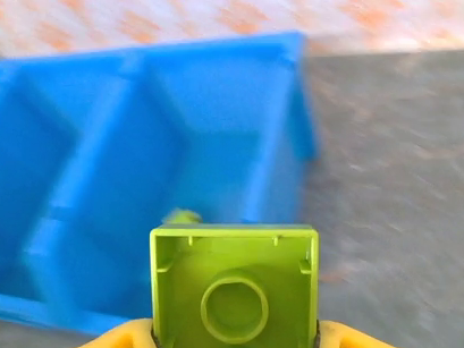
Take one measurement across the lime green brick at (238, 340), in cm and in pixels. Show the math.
Real size: about 2.9 cm
Opposite edges: (158, 340), (313, 340)
Size in pixels = 313 - 158 = 155 px
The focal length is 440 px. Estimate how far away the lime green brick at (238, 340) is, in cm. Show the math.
Distance = focal length * real size / size in pixels = 440 * 2.9 / 155 = 8.2 cm
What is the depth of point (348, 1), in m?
0.451
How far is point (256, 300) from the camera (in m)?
0.086
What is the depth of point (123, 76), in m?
0.382
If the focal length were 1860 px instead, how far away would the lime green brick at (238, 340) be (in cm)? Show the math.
Distance = focal length * real size / size in pixels = 1860 * 2.9 / 155 = 34.8 cm
